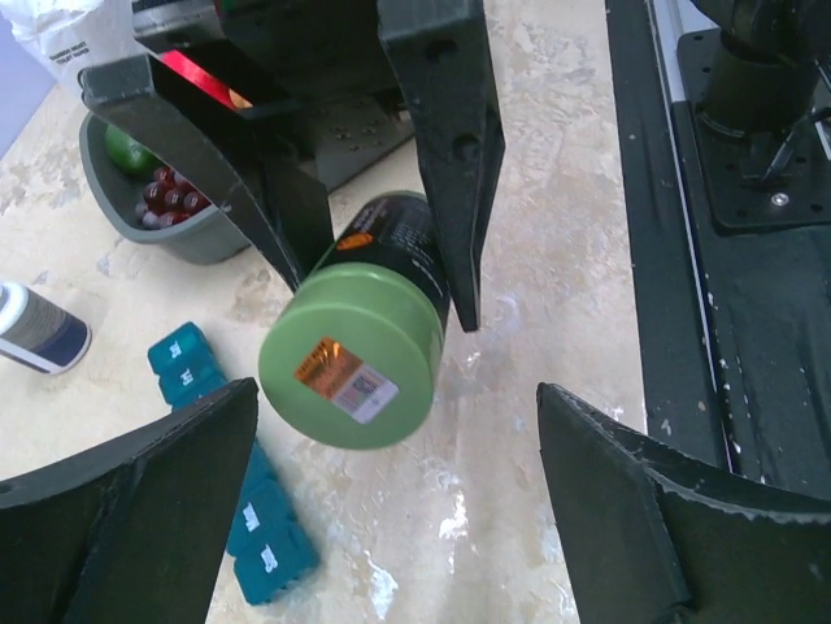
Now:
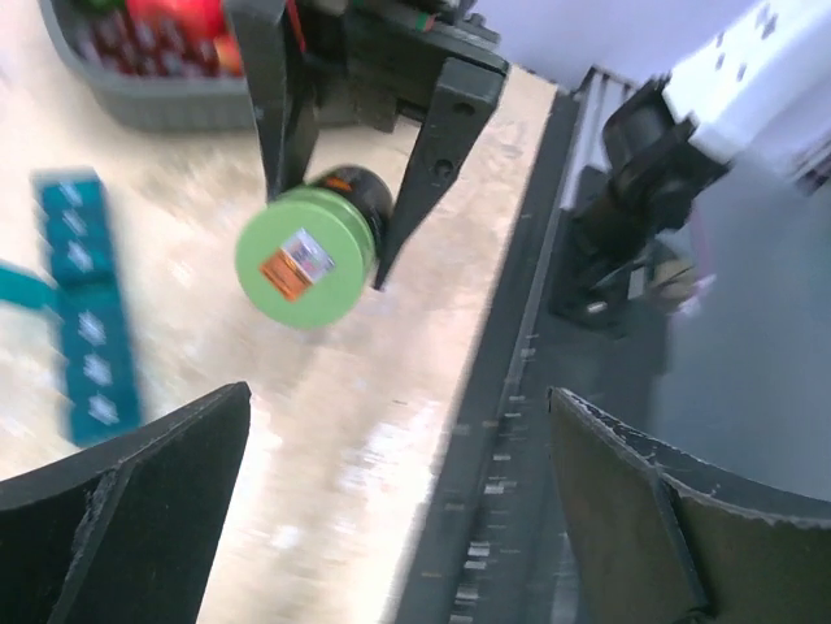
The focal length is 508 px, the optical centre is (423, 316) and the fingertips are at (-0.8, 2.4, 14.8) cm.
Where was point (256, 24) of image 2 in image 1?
[136, 104]
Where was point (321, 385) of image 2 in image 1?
[477, 442]
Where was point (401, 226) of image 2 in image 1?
[458, 239]
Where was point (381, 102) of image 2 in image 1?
[359, 110]
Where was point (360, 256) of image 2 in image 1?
[401, 330]
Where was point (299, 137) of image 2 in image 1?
[290, 207]
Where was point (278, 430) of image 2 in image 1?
[453, 513]
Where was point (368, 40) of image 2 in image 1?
[278, 43]
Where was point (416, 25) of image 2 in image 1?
out of view
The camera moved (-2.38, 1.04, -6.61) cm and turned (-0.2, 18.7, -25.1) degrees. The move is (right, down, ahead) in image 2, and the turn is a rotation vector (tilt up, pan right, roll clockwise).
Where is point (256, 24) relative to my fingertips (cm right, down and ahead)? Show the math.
In image 1: (136, 104)
Lens distortion: small
Without the rotation = (136, 104) rotated by (0.2, -18.7, 25.1) degrees = (30, -120)
Parallax in x = 30 - 256 = -226 px
Pixels from centre = 30 - 423 = -393 px
Depth = (focal length × move right - pixels from centre × move ahead) / parallax = (508 × (-2.38) - (-393) × (-6.61)) / (-226) = (-1209.04 - 2597.73) / (-226) = -3806.77 / (-226) = 16.8 cm
Right of the camera = (x - centre x) × depth / focal length = (256 - 423) × 16.8 / 508 = -5.5 cm
Down from the camera = (y - centre y) × depth / focal length = (24 - 316) × 16.8 / 508 = -9.7 cm
Offset = (right, down, depth) - fingertips = (-5.5, -9.7, 16.8) - (-0.8, 2.4, 14.8) = (-4.7, -12.1, 2.0) cm
Between the fingers? no
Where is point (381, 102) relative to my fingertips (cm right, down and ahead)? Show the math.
In image 1: (359, 110)
Lens distortion: small
Without the rotation = (359, 110) rotated by (0.2, -18.7, 25.1) degrees = (288, 48)
Parallax in x = 288 - 381 = -93 px
Pixels from centre = 288 - 423 = -135 px
Depth = (focal length × move right - pixels from centre × move ahead) / parallax = (508 × (-2.38) - (-135) × (-6.61)) / (-93) = (-1209.04 - 892.35) / (-93) = -2101.39 / (-93) = 22.6 cm
Right of the camera = (x - centre x) × depth / focal length = (381 - 423) × 22.6 / 508 = -1.9 cm
Down from the camera = (y - centre y) × depth / focal length = (102 - 316) × 22.6 / 508 = -9.5 cm
Offset = (right, down, depth) - fingertips = (-1.9, -9.5, 22.6) - (-0.8, 2.4, 14.8) = (-1.1, -11.9, 7.8) cm
Between the fingers? no
